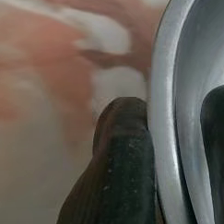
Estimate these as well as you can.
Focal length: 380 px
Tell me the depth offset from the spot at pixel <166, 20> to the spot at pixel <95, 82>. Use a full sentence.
Along the optical axis, the spot at pixel <95, 82> is offset behind the spot at pixel <166, 20> by 3cm.
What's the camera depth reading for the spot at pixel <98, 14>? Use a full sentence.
The z-distance from the camera to the spot at pixel <98, 14> is 17cm.
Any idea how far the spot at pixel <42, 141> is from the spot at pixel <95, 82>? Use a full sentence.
In the real scene, the spot at pixel <42, 141> and the spot at pixel <95, 82> are separated by 3cm, point to point.
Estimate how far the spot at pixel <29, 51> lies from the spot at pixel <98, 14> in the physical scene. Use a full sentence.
The 3D distance between the spot at pixel <98, 14> and the spot at pixel <29, 51> comes to 4cm.
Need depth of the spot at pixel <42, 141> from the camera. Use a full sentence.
The spot at pixel <42, 141> is at a depth of 13cm.
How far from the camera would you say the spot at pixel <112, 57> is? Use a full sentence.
The z-distance from the camera to the spot at pixel <112, 57> is 15cm.
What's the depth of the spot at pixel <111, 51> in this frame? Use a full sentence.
Measured from the camera, the spot at pixel <111, 51> is 16cm away.
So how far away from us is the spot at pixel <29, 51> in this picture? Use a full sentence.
Looking through the camera, the spot at pixel <29, 51> is about 15cm away.
